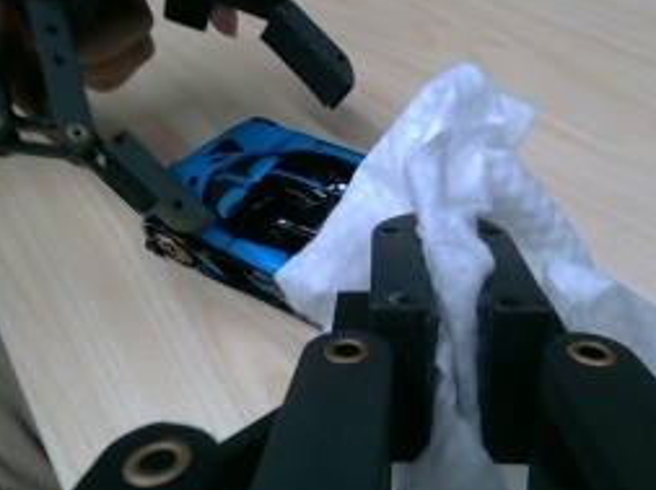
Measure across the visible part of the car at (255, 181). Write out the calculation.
Real span ~ 6.9 cm
Edge pixels: (213, 279), (279, 127)
Span in pixels = sqrt((279 - 213)**2 + (279 - 127)**2) = 166 px
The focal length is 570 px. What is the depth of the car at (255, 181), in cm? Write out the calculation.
Depth = focal length * real span / span in pixels = 570 * 6.9 / 166 = 23.7 cm
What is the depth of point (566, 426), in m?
0.060
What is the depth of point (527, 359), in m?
0.074
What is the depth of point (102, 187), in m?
0.268
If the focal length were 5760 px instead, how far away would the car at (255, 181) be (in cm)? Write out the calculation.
Depth = focal length * real span / span in pixels = 5760 * 6.9 / 166 = 239.4 cm
